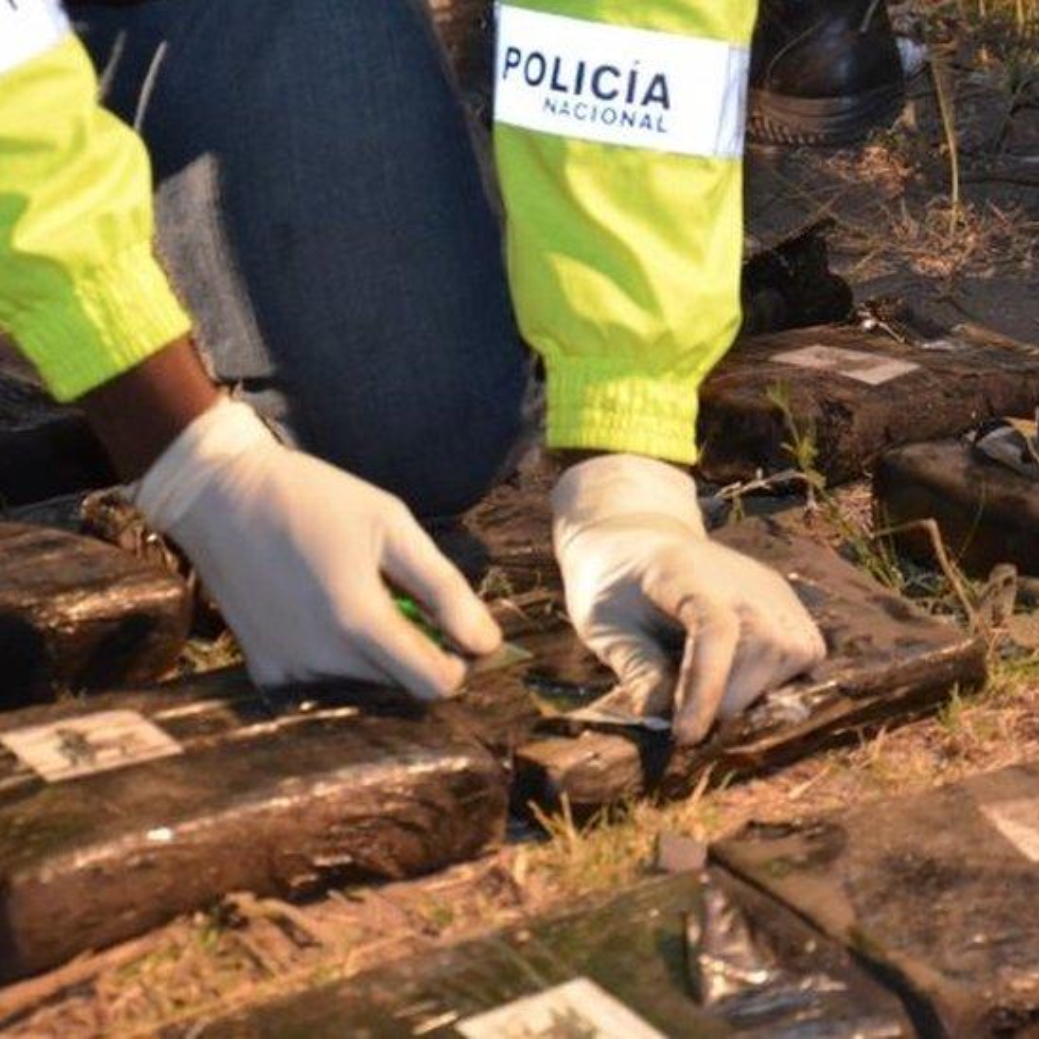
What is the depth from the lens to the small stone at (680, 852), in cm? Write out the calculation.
Edge pixels: (653, 852), (707, 852)
Actual size across the line of sight ~ 5.0 cm
Apparent size = 707 - 653 = 54 px
Focal length ~ 2610 px
Depth = focal length * actual size / apparent size = 2610 * 5.0 / 54 = 241.7 cm
